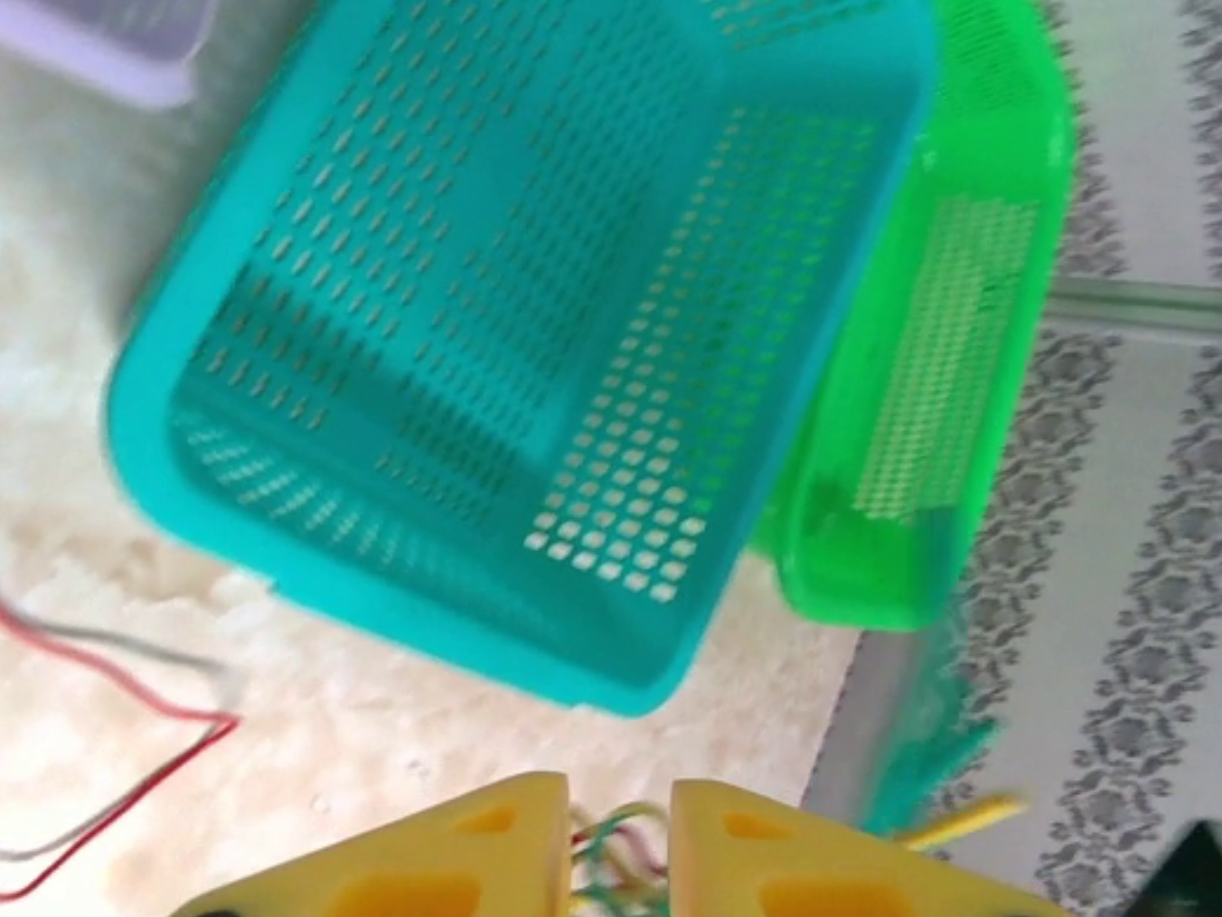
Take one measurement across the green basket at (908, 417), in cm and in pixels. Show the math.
Real span ≈ 37.4 cm
Edges: (839, 622), (1033, 3)
Span in the image = sqrt((1033 - 839)^2 + (622 - 3)^2) = 649 px
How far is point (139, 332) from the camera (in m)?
0.20
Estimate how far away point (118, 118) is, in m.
0.28
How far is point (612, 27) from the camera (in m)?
0.42
